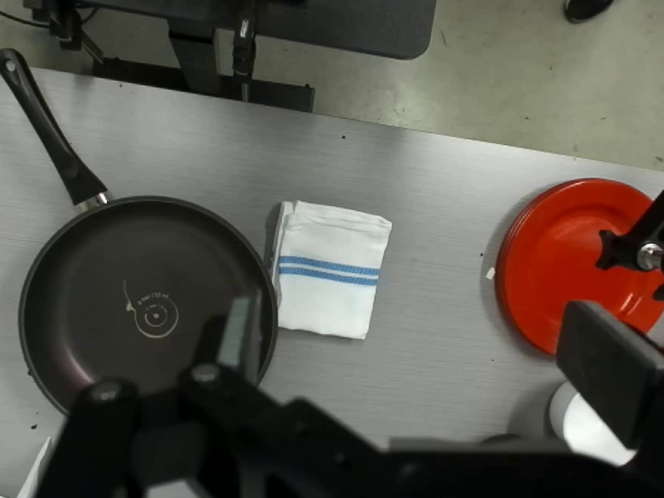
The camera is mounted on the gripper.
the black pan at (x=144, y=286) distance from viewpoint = 68.5cm
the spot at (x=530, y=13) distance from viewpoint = 164.9cm
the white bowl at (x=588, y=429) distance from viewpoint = 72.9cm
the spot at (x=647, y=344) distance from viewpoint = 13.7cm
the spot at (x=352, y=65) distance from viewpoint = 158.1cm
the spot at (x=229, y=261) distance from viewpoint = 69.5cm
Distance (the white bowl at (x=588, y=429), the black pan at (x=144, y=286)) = 59.9cm
